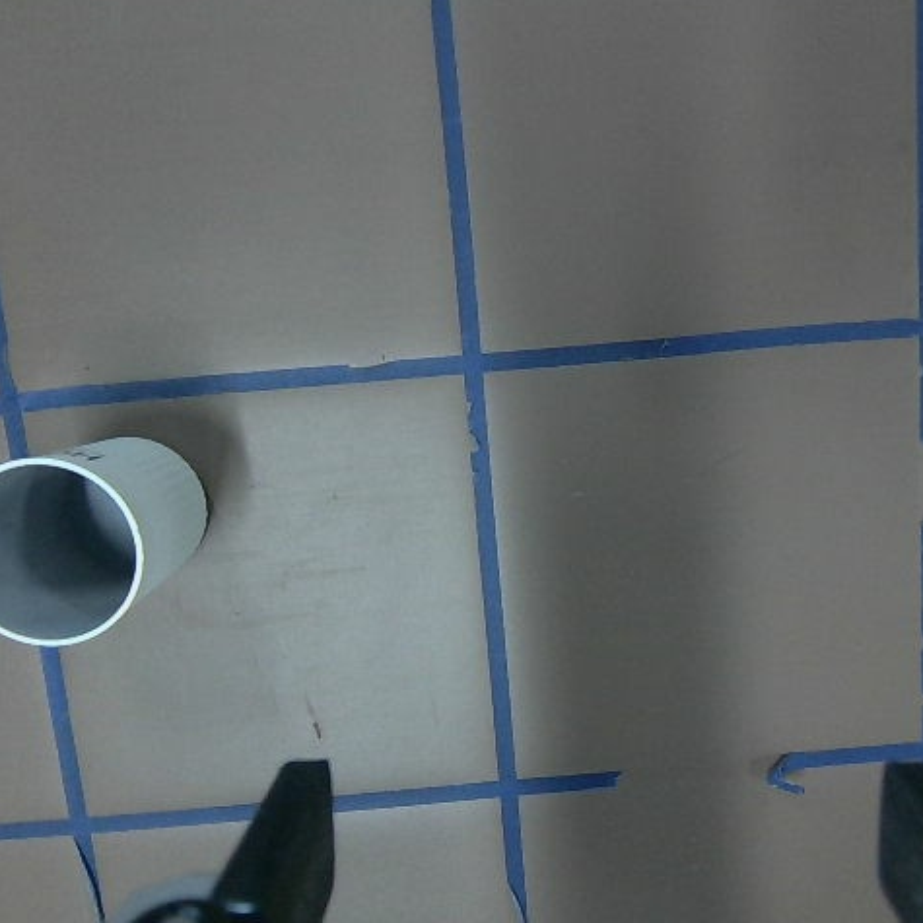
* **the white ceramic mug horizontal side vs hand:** left
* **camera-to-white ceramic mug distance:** 45.9 centimeters
